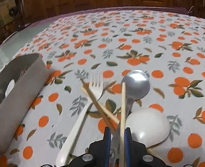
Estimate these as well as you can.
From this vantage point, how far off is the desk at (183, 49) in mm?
258mm.
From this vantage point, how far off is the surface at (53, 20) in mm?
1277mm.
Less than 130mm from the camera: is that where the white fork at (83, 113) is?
No.
